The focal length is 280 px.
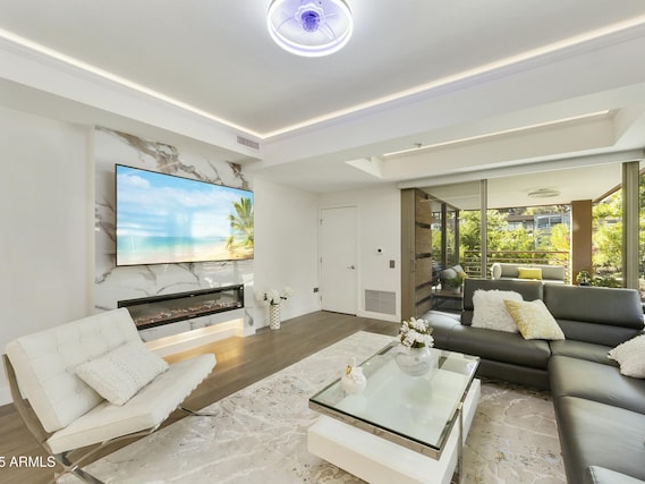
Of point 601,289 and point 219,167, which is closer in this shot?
point 601,289

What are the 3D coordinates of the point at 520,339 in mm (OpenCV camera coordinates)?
(1862, 912, 2543)

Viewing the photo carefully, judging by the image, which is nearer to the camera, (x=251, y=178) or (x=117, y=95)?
(x=117, y=95)

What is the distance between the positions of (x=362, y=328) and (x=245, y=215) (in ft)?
8.29

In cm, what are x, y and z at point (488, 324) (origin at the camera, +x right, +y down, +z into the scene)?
(176, 87, 289)

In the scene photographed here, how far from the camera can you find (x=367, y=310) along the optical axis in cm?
525

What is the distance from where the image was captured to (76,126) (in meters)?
2.97

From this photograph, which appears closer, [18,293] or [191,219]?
[18,293]

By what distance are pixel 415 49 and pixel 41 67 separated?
2840mm

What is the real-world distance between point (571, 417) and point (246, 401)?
2266 mm

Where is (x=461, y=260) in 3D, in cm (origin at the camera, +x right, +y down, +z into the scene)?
(229, 30, 448)

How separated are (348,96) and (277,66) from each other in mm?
748

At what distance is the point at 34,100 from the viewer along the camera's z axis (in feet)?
8.02

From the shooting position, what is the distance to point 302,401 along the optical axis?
2418 mm

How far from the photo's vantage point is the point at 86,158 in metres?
3.01

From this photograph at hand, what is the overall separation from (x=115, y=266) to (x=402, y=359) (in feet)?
9.69

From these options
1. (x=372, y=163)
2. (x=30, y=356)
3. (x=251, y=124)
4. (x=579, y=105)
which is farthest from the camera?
(x=372, y=163)

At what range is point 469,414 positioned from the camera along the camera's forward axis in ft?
6.21

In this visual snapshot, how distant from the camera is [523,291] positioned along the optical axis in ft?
9.83

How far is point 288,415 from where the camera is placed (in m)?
2.24

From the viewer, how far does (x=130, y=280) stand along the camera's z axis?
3132 mm

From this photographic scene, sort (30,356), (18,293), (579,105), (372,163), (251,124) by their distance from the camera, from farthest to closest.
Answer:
(372,163), (251,124), (18,293), (579,105), (30,356)

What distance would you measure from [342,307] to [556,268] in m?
4.00
